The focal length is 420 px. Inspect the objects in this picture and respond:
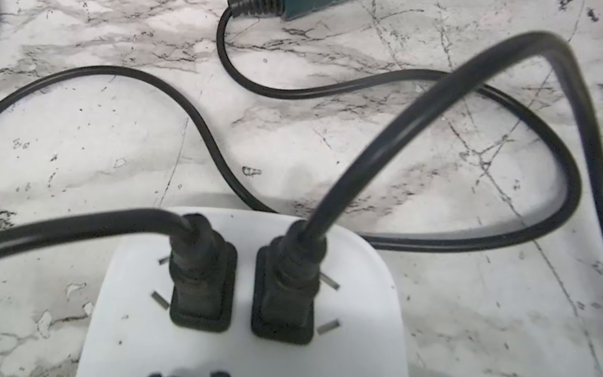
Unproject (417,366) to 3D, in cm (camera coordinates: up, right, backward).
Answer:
(-5.5, 3.6, -15.7)

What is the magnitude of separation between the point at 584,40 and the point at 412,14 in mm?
77

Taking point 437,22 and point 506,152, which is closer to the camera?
point 506,152

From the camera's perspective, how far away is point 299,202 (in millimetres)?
181

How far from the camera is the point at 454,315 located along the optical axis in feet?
0.546

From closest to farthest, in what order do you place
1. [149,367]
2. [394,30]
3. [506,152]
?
[149,367] < [506,152] < [394,30]

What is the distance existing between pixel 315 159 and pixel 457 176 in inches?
2.24

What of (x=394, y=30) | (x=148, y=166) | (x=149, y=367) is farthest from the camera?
(x=394, y=30)

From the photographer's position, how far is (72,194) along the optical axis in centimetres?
17.1

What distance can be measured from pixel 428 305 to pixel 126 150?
0.138 meters

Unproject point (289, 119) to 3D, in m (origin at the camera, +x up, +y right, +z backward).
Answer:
(0.031, -0.007, -0.201)

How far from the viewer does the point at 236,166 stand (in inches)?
7.33

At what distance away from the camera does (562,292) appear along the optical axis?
17.5cm

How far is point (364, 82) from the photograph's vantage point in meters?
0.211

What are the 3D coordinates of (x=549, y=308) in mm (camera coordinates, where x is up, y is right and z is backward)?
(-37, 81, -172)

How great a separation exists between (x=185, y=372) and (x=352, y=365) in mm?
42

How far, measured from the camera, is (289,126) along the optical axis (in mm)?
199

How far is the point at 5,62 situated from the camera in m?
0.204

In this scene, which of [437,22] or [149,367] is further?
[437,22]

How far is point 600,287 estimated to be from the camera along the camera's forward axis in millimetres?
177

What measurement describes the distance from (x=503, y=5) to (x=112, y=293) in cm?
23.6

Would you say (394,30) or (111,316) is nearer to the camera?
(111,316)

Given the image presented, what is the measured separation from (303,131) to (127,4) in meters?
0.137
